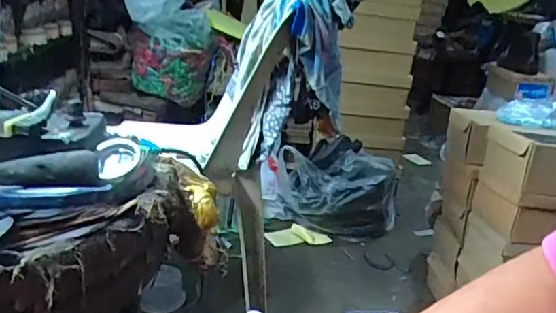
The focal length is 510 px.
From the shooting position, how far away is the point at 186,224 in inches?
19.34

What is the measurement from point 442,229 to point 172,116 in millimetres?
994

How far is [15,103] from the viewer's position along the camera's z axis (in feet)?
1.749

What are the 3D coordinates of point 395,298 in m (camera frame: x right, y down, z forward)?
(0.309, 0.374, 1.357)

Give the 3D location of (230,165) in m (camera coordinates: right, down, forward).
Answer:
(-0.089, 0.016, 0.971)

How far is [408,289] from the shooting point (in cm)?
138.6

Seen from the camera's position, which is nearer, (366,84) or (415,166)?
(366,84)

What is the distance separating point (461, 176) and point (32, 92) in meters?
1.042

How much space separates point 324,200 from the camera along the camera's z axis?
1580mm

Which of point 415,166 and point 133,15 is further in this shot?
point 415,166

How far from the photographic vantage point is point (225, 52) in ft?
5.740

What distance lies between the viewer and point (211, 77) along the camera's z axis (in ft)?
5.785

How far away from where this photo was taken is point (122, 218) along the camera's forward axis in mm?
397

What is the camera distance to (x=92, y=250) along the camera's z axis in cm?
35.8

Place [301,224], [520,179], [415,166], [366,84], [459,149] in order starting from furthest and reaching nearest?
[415,166] → [366,84] → [301,224] → [459,149] → [520,179]

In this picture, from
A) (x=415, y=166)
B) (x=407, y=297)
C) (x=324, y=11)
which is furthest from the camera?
(x=415, y=166)

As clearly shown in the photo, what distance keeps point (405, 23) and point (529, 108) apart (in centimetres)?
87.9

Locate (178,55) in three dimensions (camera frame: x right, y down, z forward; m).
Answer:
(-0.327, -0.331, 1.689)

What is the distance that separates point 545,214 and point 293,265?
647 mm

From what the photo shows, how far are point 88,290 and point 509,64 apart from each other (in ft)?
7.955

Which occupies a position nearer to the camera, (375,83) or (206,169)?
(206,169)

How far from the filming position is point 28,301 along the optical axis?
32.3 cm

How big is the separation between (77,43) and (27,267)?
1425mm
